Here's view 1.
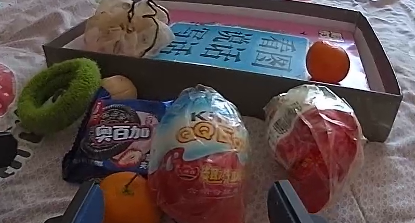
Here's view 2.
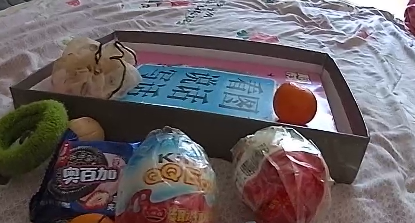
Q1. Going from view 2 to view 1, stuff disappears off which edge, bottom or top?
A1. top

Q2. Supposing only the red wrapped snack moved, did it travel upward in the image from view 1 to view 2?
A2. no

